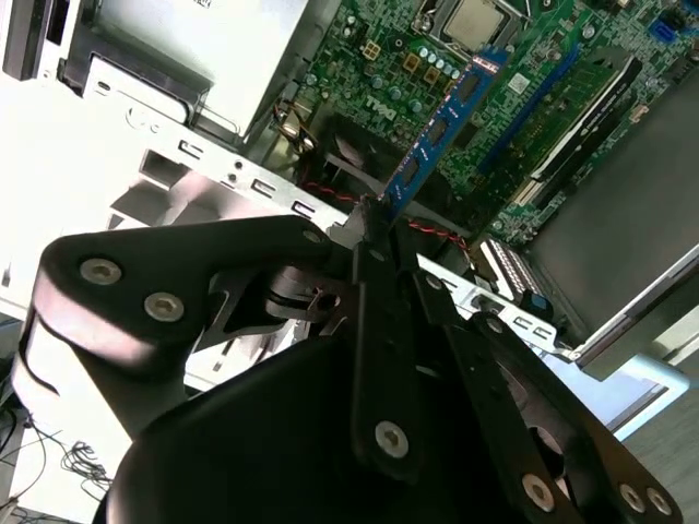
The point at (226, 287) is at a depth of 9.4 cm.
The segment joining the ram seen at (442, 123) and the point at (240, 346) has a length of 40.0 cm.
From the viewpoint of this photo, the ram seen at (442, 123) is 14.4 cm away.
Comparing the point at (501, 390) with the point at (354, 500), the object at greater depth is the point at (501, 390).
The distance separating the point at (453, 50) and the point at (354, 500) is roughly 32.1 cm.
